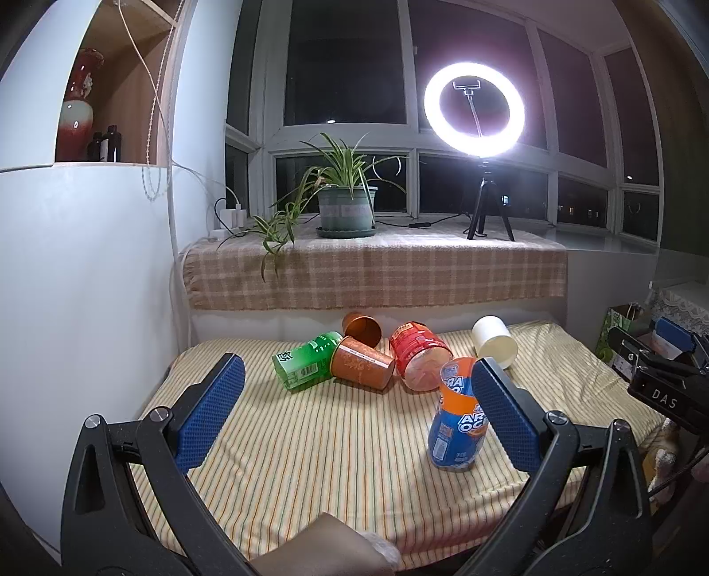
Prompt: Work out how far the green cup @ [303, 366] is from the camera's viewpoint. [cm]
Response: roughly 38.4 cm

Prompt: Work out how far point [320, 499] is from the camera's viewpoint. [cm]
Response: roughly 21.1 cm

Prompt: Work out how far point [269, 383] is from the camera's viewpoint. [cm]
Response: roughly 40.6 cm

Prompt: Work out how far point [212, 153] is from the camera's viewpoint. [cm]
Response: roughly 63.3 cm

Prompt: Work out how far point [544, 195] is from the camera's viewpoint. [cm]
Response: roughly 125.3 cm

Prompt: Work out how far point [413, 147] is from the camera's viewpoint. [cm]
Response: roughly 113.1 cm

